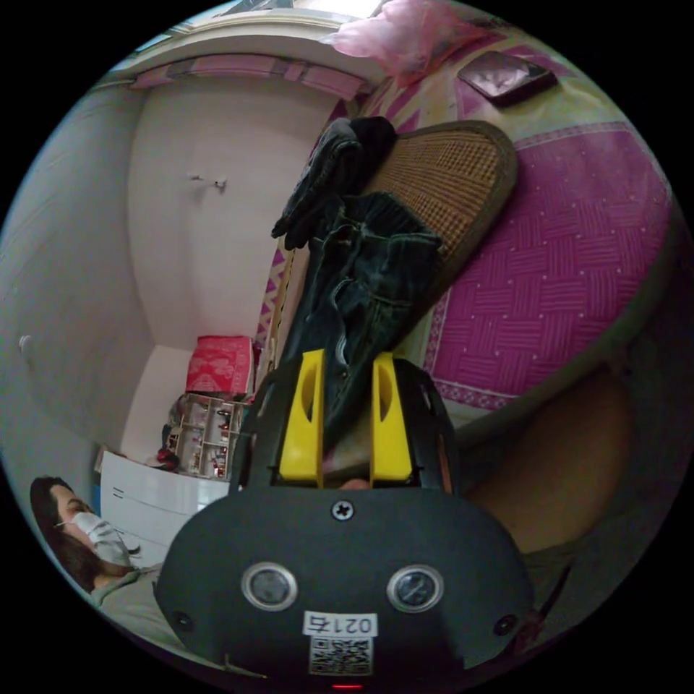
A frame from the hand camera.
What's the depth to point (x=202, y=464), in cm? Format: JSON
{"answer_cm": 216.1}
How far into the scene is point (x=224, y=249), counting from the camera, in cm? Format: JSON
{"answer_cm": 181.2}
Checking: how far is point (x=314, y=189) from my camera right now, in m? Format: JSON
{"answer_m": 0.381}
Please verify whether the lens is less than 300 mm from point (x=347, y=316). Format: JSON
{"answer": true}
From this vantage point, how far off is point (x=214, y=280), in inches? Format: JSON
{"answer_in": 81.7}
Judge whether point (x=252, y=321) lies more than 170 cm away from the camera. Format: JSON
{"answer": true}
